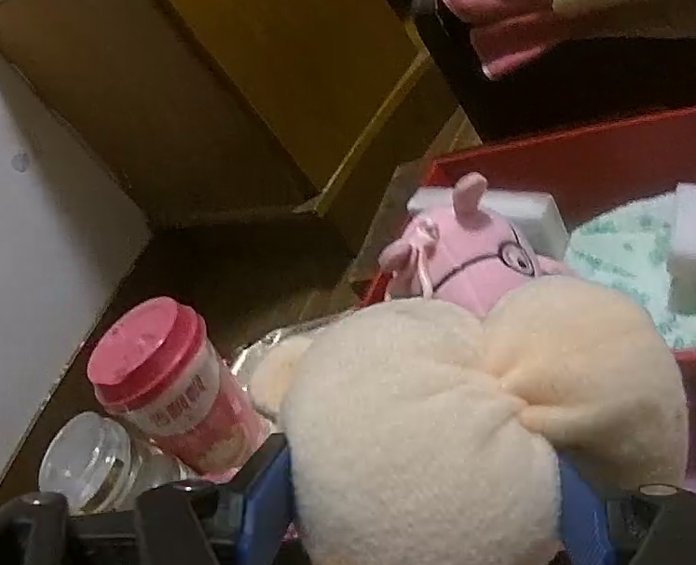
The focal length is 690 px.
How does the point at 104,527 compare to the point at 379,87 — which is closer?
the point at 104,527

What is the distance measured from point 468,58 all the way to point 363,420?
1.609 feet

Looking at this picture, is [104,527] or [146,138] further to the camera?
[146,138]

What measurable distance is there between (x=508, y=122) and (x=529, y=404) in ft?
1.641

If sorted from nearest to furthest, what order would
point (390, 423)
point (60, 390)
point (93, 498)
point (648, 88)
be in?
point (390, 423) → point (93, 498) → point (648, 88) → point (60, 390)

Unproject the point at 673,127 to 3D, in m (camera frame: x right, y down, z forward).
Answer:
(0.190, -0.093, 0.372)

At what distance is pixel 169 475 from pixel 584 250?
0.275 m

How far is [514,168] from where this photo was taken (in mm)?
451

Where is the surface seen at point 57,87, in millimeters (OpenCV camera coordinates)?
(-470, -309, 1016)

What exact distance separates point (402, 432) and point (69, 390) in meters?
1.117

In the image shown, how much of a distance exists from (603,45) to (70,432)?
0.460 m

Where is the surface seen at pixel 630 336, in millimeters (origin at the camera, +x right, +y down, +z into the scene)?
(54, 10, 126)

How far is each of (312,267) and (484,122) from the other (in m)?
0.522

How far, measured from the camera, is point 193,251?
1.267m

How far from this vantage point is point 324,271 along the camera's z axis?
104.6 centimetres

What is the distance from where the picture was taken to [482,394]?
0.118 m

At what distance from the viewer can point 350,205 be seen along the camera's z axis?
98.2 cm

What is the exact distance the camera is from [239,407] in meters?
0.423

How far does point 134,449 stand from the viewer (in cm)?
37.6

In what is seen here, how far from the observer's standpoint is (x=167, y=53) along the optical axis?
81.8cm

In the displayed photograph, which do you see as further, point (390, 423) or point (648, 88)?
point (648, 88)

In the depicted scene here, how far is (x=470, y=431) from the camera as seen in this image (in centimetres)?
11.4

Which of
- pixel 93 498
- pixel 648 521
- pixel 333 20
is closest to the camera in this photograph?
pixel 648 521
